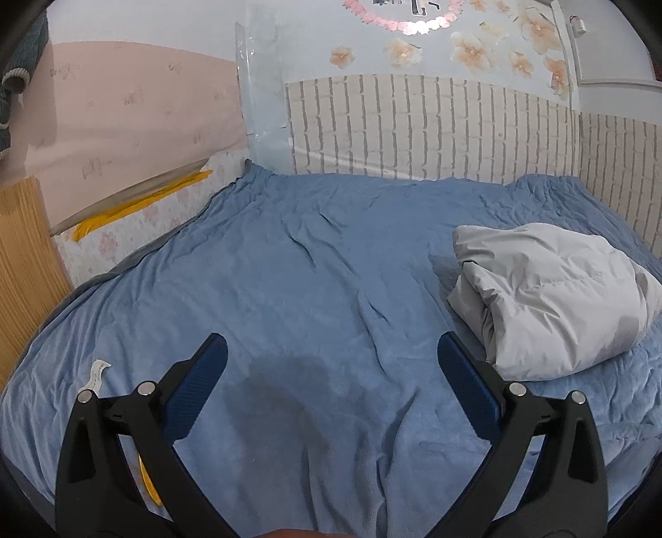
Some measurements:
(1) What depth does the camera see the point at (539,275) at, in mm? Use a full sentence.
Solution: Measured from the camera, the point at (539,275) is 284 millimeters away.
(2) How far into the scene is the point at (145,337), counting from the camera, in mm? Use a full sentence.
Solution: From the lens, the point at (145,337) is about 364 millimeters away.
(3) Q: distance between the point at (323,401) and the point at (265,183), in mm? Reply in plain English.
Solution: Straight-line distance, the point at (323,401) to the point at (265,183): 1178 millimeters.
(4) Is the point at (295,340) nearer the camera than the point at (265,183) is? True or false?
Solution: True
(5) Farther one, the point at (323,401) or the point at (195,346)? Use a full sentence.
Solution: From the camera's viewpoint, the farther of the point at (323,401) and the point at (195,346) is the point at (195,346).
